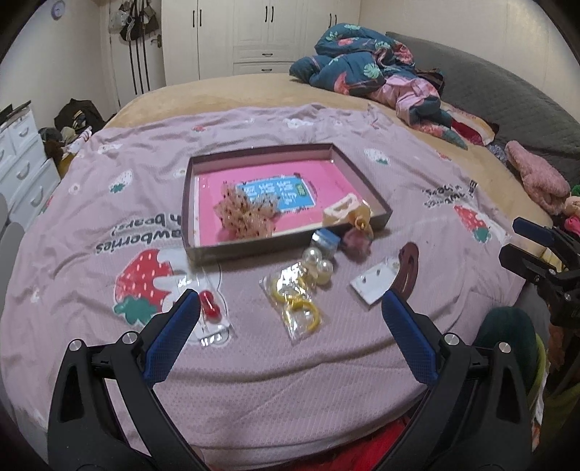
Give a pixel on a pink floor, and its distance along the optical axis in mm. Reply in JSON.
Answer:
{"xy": [332, 181], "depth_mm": 418}

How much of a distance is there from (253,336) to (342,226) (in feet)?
0.590

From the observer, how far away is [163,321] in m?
0.077

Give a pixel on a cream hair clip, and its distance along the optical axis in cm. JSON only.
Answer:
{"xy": [340, 210], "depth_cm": 32.7}

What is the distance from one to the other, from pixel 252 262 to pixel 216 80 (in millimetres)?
1505

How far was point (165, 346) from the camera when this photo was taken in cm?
6.9

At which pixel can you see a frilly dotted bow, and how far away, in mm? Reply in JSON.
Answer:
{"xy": [244, 216], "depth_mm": 309}

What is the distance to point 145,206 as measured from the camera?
1.052ft

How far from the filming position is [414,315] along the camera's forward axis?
0.267 ft

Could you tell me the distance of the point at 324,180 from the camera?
41.7 cm

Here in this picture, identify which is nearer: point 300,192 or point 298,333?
point 298,333

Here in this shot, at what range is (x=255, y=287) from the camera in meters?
0.255

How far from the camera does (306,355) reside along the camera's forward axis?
0.201m

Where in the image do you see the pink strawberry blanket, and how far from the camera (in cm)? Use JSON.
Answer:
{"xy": [108, 203], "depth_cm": 32.0}

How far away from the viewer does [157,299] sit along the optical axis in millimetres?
226

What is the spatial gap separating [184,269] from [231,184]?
14.8 centimetres

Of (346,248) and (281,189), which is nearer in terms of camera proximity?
(346,248)

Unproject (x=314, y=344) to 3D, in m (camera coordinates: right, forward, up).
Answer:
(0.026, 0.211, -0.117)

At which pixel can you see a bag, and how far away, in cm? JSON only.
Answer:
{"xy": [210, 306], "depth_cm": 21.6}

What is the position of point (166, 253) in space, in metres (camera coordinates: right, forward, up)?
(-0.171, 0.276, -0.031)

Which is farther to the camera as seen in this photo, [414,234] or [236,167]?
[236,167]

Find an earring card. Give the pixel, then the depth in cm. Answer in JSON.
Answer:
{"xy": [373, 286], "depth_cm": 25.7}

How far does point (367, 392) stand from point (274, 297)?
0.151 meters
